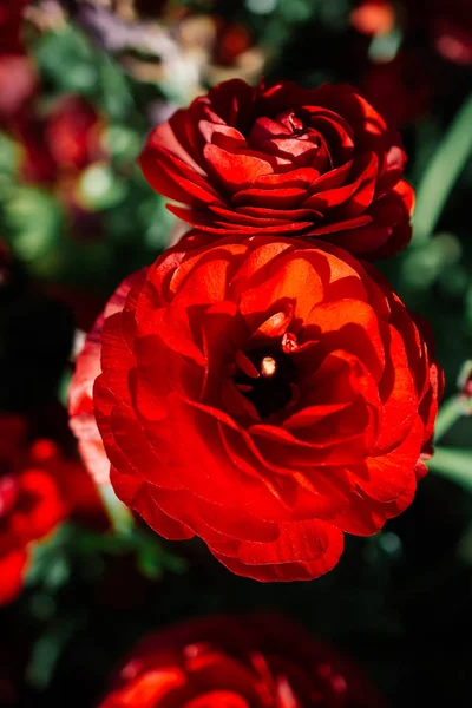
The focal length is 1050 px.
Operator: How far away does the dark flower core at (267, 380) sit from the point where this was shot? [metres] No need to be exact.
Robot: It's roughly 0.25 m from the lens.
